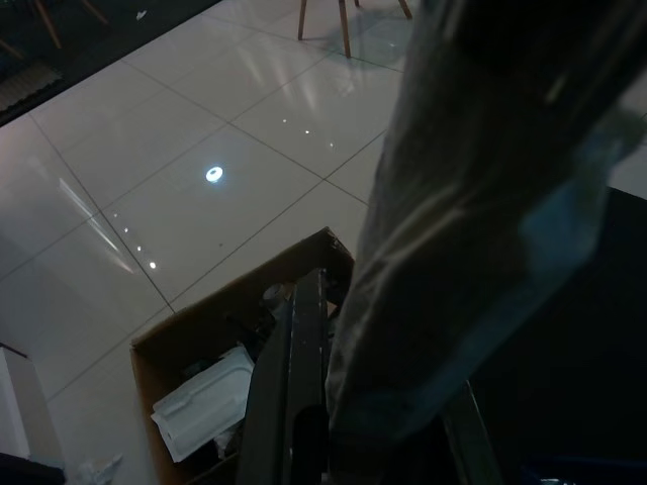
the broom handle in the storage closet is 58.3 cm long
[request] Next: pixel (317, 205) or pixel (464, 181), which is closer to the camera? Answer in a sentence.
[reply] The nearer to the camera, of pixel (317, 205) and pixel (464, 181), is pixel (464, 181).
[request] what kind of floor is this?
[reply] shiny, pale tiles
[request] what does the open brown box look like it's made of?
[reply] cardboard
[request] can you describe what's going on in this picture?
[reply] a dark gripper is up close with a big crumpled, greyish plastic-looking thing in front of the camera. below it there's an open brown box with a white container and some dark clutter inside. the room is dim, with lights reflecting off the shiny floor and some thin furniture legs at the top.
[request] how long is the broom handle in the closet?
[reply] the broom handle is 58.3 cm long.
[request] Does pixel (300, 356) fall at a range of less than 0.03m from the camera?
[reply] no
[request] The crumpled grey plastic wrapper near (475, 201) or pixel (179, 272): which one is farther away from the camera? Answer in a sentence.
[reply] In this photo, of the crumpled grey plastic wrapper near (475, 201) and pixel (179, 272), the more distant one is pixel (179, 272).
